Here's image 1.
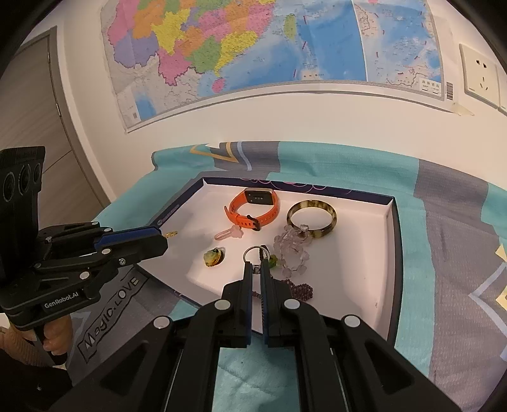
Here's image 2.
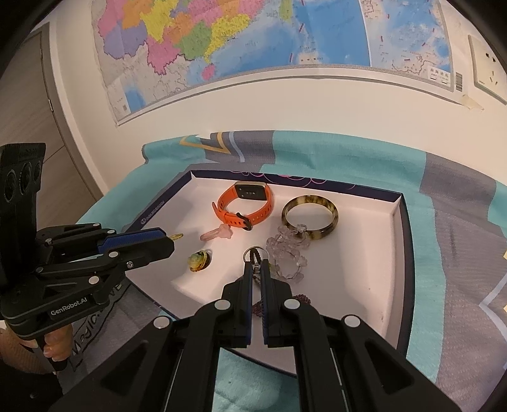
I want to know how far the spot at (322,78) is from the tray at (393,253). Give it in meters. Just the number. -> 0.249
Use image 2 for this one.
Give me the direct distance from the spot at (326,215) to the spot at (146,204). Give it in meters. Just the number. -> 0.291
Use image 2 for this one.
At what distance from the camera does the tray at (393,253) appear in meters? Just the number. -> 0.150
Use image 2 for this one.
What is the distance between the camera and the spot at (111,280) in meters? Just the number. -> 0.089
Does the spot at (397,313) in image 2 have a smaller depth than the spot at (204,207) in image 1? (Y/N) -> Y
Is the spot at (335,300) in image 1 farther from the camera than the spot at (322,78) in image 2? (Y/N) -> N
